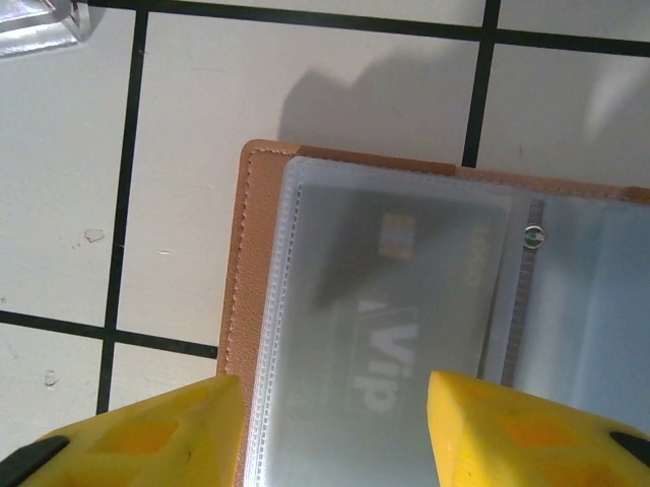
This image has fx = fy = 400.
How far into the scene is the white tiled table at (305,81), counting from the camera?
The camera is 11 centimetres from the white tiled table at (305,81).
Estimate depth: the card holder at (240,294).
Estimated at 11 centimetres.
Camera-to-surface at (533,116) range?
It's roughly 11 centimetres from the lens.
Measure the straight-line distance from the card holder at (240,294) to the white tiled table at (305,81).
Straight line: 6 centimetres.
Is it more than 8 centimetres from the camera to the surface at (192,151)? (Y/N)
Y
What's the distance to the surface at (100,401) from the camera position?
I'd estimate 13 centimetres.
depth from camera for the surface at (113,15)
I'd say 12 centimetres.
Estimate, in the real 3D scene, the distance from the surface at (192,151) to the surface at (533,116).
It comes to 10 centimetres.
